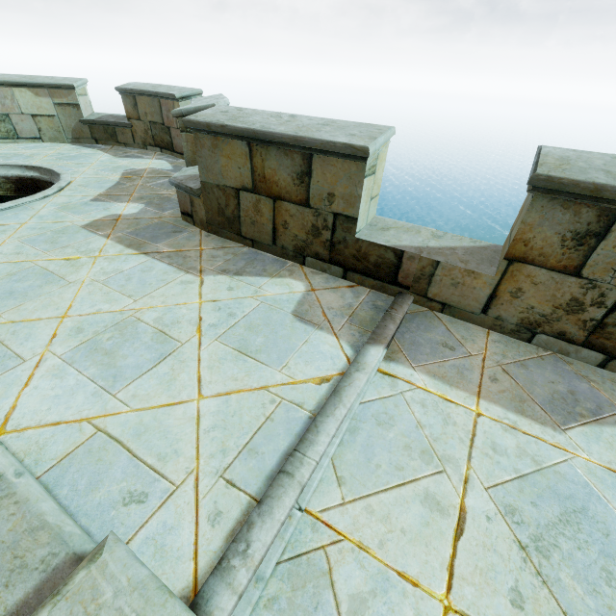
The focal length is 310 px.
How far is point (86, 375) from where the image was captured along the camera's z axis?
239 cm

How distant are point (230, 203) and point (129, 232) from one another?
1636mm

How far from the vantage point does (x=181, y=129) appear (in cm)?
470

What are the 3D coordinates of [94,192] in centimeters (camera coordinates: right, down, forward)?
(-395, -213, 570)

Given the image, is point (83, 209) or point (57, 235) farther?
point (83, 209)

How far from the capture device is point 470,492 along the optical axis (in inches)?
73.2

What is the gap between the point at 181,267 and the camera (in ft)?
12.4

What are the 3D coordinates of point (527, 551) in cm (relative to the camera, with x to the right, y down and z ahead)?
(117, 130, 164)

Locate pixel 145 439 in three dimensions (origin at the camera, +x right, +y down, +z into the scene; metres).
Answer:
(-1.06, 0.86, 2.02)

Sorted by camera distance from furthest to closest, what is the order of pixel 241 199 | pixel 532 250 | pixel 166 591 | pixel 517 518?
pixel 241 199 > pixel 532 250 > pixel 517 518 > pixel 166 591

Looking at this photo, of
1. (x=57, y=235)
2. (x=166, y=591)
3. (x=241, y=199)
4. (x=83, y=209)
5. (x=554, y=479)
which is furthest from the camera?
(x=83, y=209)

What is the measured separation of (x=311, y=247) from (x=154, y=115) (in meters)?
7.31

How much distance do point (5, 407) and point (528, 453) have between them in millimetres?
3607

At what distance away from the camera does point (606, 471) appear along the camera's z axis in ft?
6.59

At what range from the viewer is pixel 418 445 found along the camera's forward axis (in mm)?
2084

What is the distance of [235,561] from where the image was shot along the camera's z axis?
1.46 meters

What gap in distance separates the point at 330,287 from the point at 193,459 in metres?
2.26

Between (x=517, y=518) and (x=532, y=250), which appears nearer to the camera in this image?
(x=517, y=518)

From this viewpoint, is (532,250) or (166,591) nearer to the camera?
(166,591)

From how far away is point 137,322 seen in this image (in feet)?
9.56

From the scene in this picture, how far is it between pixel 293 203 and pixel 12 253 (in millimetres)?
3537

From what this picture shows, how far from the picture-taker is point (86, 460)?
189 centimetres

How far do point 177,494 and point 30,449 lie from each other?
1.01 metres
